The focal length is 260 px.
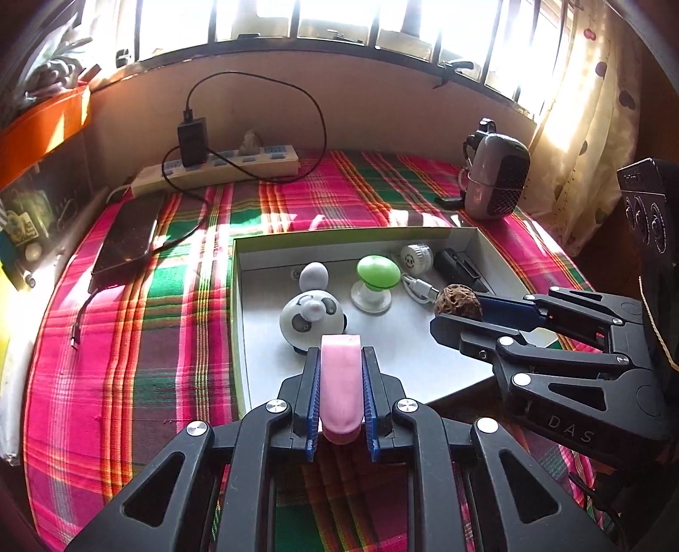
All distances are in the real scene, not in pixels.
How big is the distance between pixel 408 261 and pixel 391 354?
0.089 metres

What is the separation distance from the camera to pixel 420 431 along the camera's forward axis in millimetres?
65

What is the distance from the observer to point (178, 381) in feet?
0.464

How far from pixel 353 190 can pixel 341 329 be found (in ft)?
0.744

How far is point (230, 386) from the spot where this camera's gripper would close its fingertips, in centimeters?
7.6

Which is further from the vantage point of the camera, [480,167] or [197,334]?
[480,167]

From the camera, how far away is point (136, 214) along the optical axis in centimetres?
23.9

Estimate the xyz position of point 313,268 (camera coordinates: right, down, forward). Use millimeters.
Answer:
(-19, -14, 189)

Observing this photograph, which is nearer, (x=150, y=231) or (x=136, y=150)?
(x=150, y=231)

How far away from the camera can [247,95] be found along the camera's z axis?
0.329 meters

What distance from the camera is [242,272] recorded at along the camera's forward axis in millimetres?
209

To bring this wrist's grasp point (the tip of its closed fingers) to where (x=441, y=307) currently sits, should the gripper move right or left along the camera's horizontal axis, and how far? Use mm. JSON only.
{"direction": "right", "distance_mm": 58}

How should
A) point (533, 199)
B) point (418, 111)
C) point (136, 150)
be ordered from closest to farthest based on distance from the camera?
1. point (136, 150)
2. point (418, 111)
3. point (533, 199)

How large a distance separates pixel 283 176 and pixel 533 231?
43.2 cm

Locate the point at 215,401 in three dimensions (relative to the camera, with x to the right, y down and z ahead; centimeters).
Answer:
(-7.8, 7.1, 14.0)

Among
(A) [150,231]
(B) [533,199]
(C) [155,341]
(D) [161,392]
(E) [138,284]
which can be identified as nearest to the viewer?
(D) [161,392]

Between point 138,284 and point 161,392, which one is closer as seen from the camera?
point 161,392

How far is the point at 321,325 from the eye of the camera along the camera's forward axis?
6.63 inches

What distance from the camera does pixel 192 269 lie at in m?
0.208

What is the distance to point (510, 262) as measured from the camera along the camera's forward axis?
0.279 meters

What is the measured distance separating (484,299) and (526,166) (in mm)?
294

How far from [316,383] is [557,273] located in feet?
1.295

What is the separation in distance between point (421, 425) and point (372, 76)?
20.09 inches

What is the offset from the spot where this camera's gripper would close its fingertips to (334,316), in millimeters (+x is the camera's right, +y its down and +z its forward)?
(-3, -16, 44)

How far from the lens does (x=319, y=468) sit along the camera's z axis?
4.83 inches

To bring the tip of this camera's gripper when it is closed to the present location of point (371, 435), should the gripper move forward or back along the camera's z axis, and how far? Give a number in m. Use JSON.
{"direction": "back", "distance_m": 0.058}

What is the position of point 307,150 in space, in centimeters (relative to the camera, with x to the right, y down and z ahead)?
(-6.0, -25.5, 43.1)
